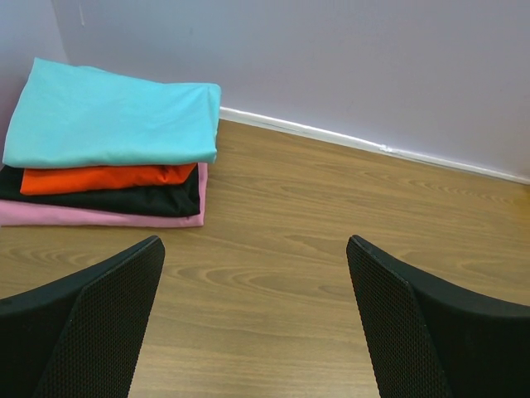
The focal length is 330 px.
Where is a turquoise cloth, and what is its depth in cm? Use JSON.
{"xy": [79, 116], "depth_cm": 40.2}
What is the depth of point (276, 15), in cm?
49.1
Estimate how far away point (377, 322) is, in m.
0.11
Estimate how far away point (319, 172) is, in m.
0.58
